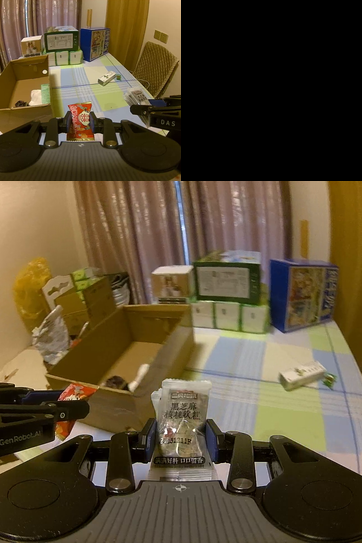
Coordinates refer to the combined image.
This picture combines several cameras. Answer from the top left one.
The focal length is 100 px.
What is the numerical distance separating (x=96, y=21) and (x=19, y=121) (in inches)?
42.53

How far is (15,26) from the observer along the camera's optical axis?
3.384 ft

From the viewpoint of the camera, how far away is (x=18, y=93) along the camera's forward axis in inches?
16.24

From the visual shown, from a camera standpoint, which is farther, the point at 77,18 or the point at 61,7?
the point at 77,18

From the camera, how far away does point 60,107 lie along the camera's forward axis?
39.7 centimetres

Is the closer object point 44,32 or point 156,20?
point 44,32

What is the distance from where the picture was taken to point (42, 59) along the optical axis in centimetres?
46.2

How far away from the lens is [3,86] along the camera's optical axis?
0.323m

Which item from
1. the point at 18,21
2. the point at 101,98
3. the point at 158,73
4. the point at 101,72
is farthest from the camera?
the point at 18,21

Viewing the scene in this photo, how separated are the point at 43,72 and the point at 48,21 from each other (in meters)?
1.188

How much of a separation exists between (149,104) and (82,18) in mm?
1507

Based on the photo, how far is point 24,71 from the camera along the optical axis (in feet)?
1.520

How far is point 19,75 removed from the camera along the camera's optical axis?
18.40 inches

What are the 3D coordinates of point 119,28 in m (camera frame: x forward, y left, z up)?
(0.811, -0.278, 0.570)

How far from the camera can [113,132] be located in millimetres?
76

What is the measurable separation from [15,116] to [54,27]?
2.259 feet

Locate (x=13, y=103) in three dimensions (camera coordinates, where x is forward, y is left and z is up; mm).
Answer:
(361, 336, -62)

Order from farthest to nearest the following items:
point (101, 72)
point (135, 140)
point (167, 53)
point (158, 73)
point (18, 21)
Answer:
1. point (18, 21)
2. point (158, 73)
3. point (167, 53)
4. point (101, 72)
5. point (135, 140)

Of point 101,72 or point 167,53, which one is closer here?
point 101,72

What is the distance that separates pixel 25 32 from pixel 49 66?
1.129 meters

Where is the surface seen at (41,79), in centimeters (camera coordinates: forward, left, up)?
(51.2, 26.0, 5.8)

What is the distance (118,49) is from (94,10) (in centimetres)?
49.8

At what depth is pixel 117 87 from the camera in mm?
537
